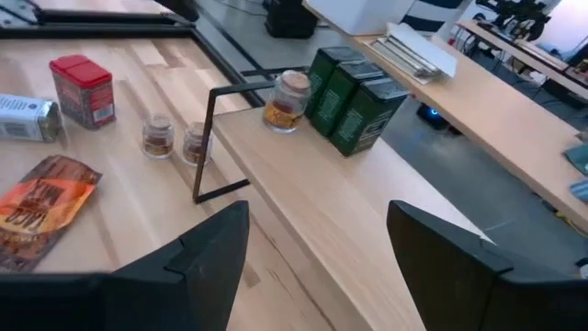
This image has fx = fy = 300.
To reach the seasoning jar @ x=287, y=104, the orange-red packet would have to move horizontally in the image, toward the right.
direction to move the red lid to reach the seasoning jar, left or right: right
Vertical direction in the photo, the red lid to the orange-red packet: down.
